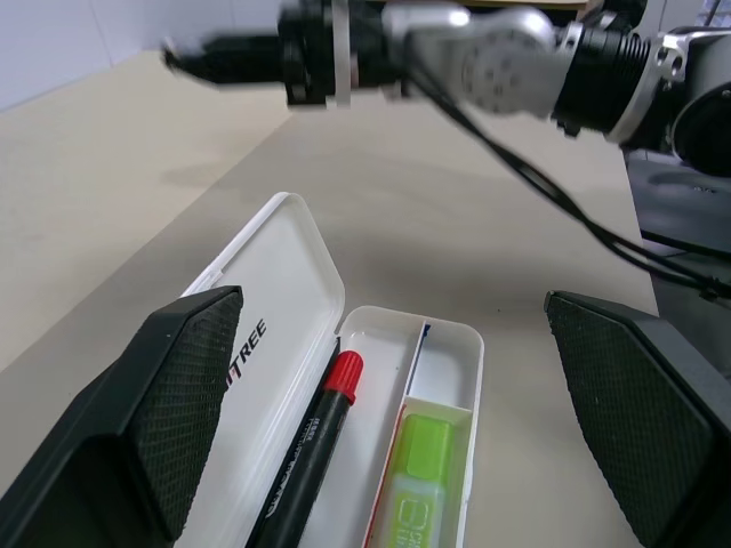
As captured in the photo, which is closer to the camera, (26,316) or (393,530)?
(393,530)

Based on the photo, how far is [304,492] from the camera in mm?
198

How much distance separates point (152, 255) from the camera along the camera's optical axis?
0.367m

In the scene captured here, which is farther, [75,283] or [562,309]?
[75,283]

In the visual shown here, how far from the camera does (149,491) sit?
0.064 meters

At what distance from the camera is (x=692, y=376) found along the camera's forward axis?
2.49 inches

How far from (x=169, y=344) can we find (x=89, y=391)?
0.013 meters

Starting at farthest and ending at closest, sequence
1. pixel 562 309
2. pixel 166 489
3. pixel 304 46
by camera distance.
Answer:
pixel 304 46 > pixel 562 309 > pixel 166 489

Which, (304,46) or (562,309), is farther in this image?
(304,46)

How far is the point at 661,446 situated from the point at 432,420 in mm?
158

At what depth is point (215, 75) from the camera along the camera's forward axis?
268mm

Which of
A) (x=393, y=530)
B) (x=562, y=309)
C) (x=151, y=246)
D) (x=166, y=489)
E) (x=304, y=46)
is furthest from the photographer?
(x=151, y=246)

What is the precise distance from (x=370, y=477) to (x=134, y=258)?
0.869 feet

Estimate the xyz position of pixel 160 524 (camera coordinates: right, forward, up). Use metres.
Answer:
(-0.030, 0.065, -0.037)

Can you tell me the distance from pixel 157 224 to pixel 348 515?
0.306 meters

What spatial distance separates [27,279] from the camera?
0.351 m

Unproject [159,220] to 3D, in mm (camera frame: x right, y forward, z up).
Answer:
(-186, 404, 50)

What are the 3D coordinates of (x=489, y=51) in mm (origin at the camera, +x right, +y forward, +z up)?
(72, 259, 130)

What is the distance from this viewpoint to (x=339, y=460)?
0.766 ft

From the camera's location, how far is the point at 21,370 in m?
0.284

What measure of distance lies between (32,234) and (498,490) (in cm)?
42.6

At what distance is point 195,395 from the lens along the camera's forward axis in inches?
3.00

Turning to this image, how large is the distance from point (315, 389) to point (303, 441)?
0.029 metres
